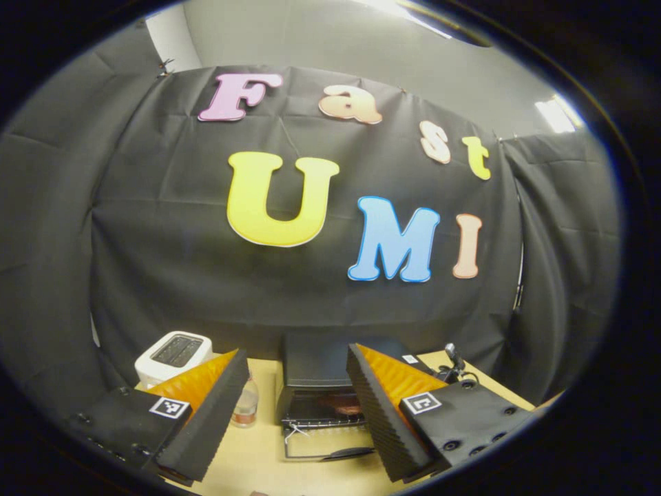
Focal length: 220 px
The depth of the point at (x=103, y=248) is four hundred sixty-two millimetres.
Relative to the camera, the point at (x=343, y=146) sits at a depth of six hundred eighty-five millimetres.
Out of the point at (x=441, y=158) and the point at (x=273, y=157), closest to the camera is the point at (x=273, y=157).
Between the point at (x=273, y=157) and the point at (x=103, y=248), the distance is seven hundred twelve millimetres.
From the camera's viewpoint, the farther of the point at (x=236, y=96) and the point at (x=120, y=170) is the point at (x=236, y=96).
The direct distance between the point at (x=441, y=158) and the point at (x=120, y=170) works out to one thousand two hundred sixty-three millimetres.
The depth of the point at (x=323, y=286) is six hundred ninety-eight millimetres.
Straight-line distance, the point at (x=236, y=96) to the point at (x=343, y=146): four hundred sixty-four millimetres.
